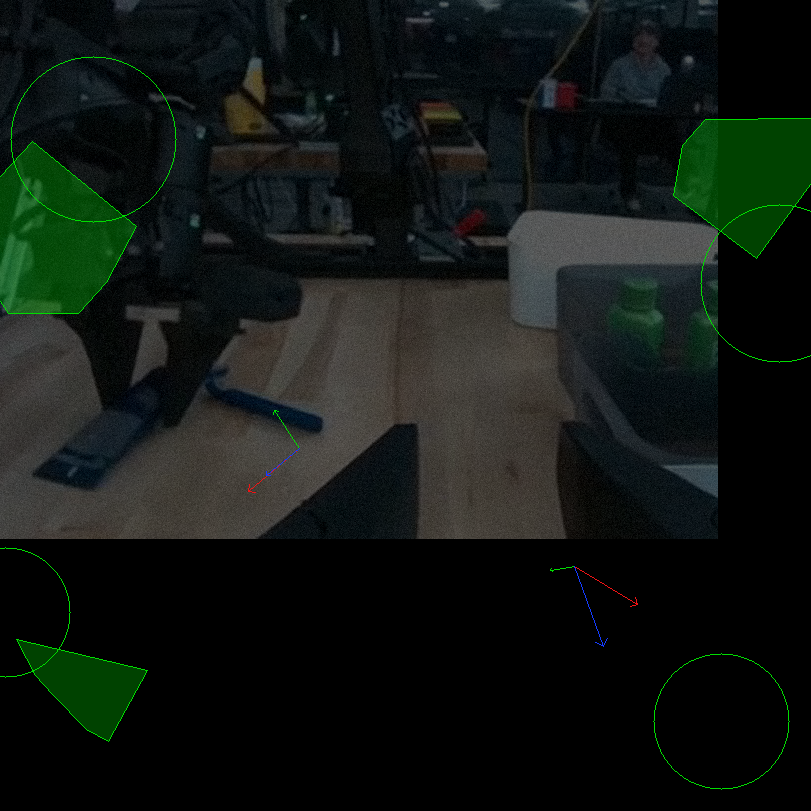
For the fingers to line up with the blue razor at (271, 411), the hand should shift 12.7 cm left.
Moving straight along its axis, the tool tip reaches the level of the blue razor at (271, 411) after 30.5 cm.
